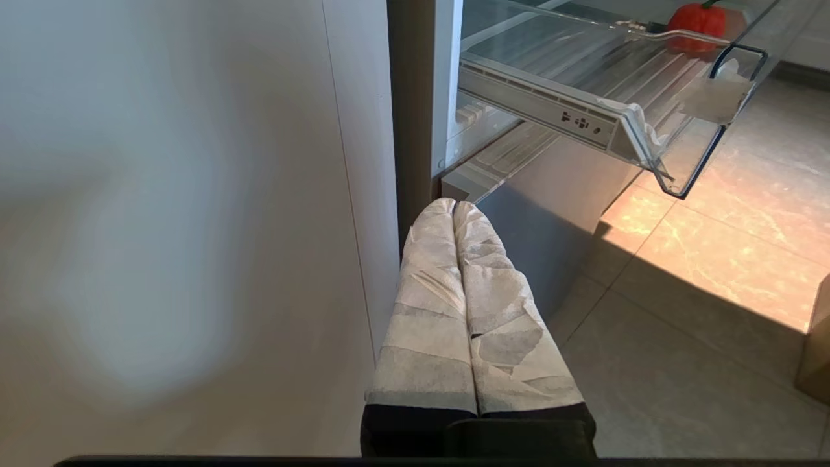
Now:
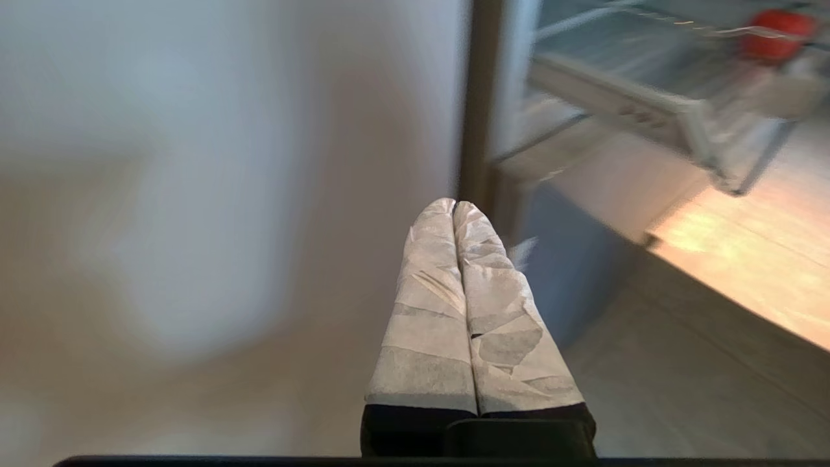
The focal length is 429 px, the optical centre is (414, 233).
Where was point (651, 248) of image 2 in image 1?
[603, 235]
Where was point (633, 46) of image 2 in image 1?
[567, 44]
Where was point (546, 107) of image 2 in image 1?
[486, 114]
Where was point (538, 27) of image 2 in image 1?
[466, 35]
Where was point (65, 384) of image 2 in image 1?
out of view
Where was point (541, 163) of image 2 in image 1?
[486, 173]
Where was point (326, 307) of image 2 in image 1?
[272, 346]
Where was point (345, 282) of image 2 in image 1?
[290, 318]
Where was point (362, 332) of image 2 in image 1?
[316, 364]
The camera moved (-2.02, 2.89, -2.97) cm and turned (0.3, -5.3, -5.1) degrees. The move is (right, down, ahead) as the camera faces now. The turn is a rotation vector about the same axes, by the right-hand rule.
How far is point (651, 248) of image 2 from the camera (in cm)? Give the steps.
Match in image 1: (603, 235)
Lens distortion: small
Corrected for the turn = (603, 235) rotated by (-0.3, 5.3, 5.1) degrees = (651, 257)
Shift in y = 257 - 248 = 9 px, too small to triangulate
Depth by eye ≈ 156.2 cm
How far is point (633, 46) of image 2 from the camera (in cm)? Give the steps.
Match in image 1: (567, 44)
Lens distortion: small
Corrected for the turn = (567, 44) rotated by (-0.3, 5.3, 5.1) degrees = (630, 56)
Shift in y = 56 - 46 = 10 px
Pixels from centre = 56 - 233 = -177 px
Depth = (focal length · move down - pixels from centre · move ahead) / shift = (429 · 2.89 - (-177) · (-2.97)) / 10 = (1239.81 - 525.69) / 10 = 714.12 / 10 = 71.4 cm
